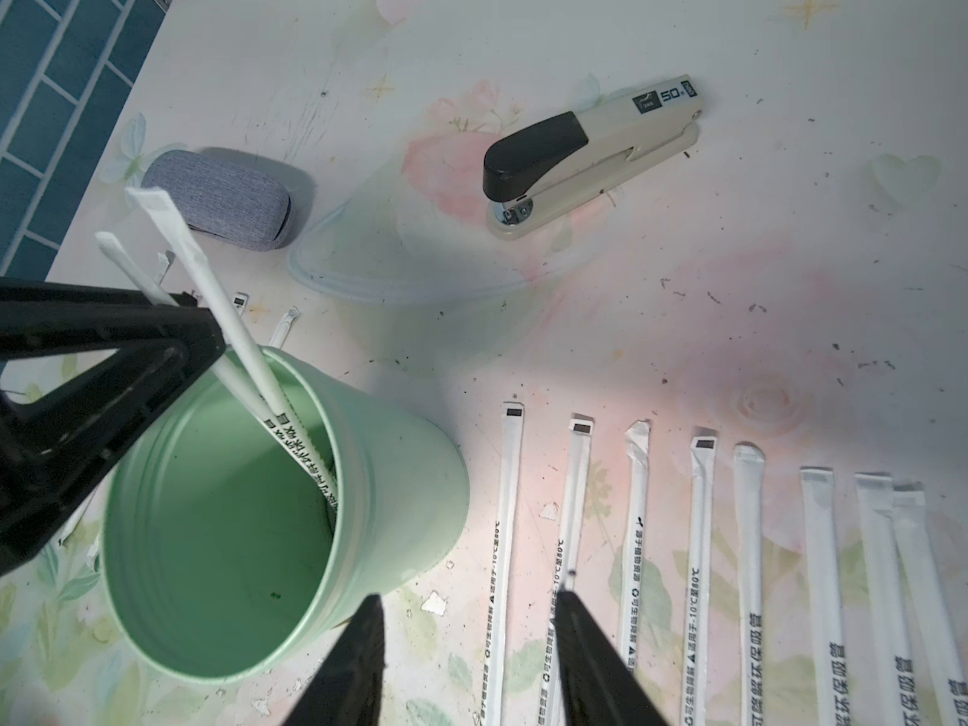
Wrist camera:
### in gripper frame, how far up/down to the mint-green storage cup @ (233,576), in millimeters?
76 mm down

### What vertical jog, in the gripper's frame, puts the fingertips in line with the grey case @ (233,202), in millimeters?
57 mm up

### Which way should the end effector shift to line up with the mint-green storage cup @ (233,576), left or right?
left

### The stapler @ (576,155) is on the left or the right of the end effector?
right

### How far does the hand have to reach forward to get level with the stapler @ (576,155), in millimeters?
~232 mm

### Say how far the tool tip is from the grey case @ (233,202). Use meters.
~0.37 m

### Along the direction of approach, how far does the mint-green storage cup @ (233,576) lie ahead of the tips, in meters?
~0.07 m

